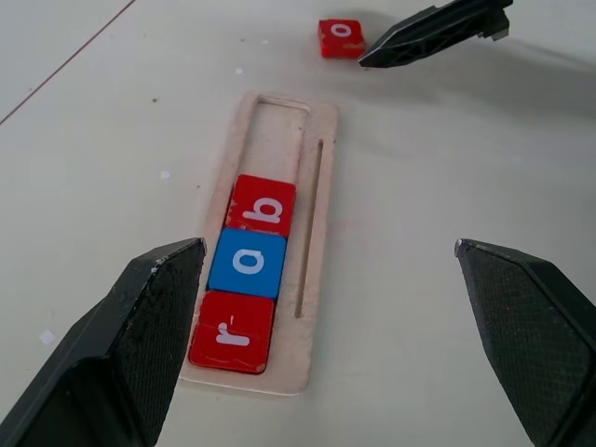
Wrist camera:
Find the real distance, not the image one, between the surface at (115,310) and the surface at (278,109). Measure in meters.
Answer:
0.184 m.
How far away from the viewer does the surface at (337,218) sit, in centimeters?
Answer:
19.3 cm.
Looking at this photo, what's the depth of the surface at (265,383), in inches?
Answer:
5.8 in.
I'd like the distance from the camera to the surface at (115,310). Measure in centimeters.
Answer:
6.4 cm.
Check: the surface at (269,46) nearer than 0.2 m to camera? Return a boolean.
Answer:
False
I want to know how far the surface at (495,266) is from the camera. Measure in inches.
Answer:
3.2 in.
